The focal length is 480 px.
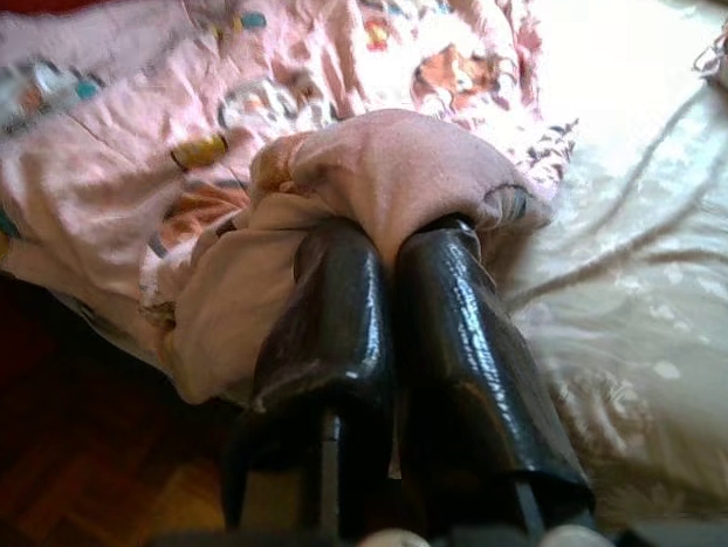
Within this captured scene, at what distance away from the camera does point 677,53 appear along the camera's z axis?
3.200 ft

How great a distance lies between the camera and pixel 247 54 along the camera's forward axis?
76.3 centimetres

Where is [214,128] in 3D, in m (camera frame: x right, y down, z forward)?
(-0.207, -0.200, 0.641)

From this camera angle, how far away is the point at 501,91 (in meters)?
0.720

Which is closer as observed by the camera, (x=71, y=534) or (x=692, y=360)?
(x=692, y=360)

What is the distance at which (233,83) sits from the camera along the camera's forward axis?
710mm

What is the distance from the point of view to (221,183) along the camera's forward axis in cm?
51.5

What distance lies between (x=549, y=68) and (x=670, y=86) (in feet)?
0.927

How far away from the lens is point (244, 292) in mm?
112

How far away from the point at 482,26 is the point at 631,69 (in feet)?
0.994

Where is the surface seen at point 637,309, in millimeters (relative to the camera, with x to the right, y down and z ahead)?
(298, 40, 513)

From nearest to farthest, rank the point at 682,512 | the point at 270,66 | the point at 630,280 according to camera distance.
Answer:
the point at 682,512, the point at 630,280, the point at 270,66

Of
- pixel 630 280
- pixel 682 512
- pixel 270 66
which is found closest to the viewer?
pixel 682 512

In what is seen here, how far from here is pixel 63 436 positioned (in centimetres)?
83.3

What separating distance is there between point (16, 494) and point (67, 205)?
58.1cm

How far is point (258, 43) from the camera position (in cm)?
78.0

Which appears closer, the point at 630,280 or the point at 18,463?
the point at 630,280

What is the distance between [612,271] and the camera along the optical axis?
0.546m

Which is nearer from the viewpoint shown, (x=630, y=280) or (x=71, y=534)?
(x=630, y=280)

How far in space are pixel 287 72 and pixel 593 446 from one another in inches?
26.33

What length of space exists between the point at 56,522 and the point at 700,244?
1.051 m

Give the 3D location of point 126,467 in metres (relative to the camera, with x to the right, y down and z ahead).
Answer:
(-0.412, 0.337, 0.810)

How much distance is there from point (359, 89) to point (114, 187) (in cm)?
38.5
